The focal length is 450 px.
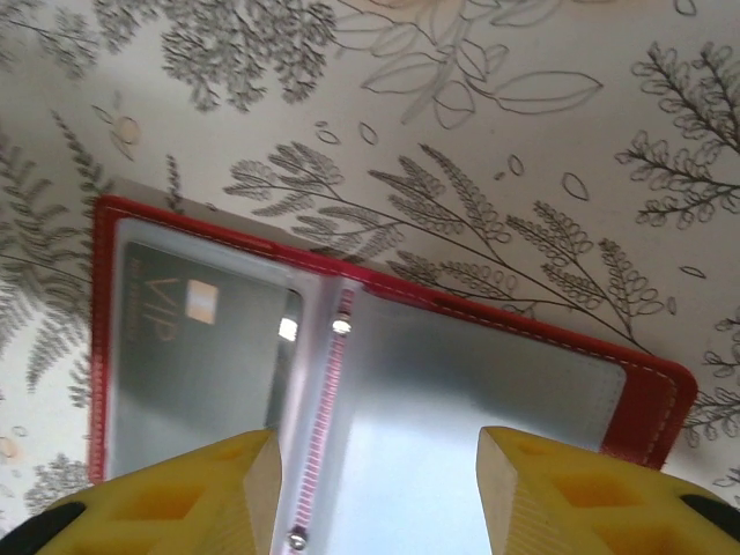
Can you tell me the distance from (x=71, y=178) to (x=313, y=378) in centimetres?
9.8

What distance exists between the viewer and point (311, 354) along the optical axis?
4.75 inches

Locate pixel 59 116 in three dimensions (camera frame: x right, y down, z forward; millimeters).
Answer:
(-94, -48, 134)

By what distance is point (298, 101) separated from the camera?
0.361 feet

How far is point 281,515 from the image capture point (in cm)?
13.7

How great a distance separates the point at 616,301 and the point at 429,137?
0.055 metres

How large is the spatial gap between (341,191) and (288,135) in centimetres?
2.0

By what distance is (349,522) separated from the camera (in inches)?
5.08

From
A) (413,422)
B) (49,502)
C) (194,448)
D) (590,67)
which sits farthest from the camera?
(49,502)

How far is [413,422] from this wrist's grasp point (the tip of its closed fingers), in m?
0.024

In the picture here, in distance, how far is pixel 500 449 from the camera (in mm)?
79

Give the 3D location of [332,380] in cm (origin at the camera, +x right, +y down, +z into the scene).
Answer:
(-1.1, 2.8, 12.1)

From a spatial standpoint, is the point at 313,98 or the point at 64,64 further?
the point at 64,64

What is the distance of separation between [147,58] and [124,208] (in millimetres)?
42

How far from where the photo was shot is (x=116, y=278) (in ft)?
0.453

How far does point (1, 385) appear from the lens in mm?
171

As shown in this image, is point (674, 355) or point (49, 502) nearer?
point (674, 355)

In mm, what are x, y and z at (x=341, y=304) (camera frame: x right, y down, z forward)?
(-8, 7, 115)

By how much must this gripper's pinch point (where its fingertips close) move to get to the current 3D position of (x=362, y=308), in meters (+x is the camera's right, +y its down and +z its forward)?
(-0.004, -0.028, 0.021)

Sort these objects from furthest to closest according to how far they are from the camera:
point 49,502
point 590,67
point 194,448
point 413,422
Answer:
point 49,502 > point 194,448 > point 413,422 > point 590,67

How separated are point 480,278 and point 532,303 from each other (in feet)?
0.043

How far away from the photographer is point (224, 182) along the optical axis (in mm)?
121

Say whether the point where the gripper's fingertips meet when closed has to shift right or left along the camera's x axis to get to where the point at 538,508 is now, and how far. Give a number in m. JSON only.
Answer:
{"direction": "right", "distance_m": 0.022}

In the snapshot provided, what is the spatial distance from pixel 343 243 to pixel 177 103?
0.059 meters

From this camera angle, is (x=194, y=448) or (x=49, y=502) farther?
(x=49, y=502)

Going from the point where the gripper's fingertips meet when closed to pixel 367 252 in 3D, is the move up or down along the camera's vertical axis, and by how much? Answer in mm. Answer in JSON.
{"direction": "up", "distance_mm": 42}

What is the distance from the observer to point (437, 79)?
9.9 cm
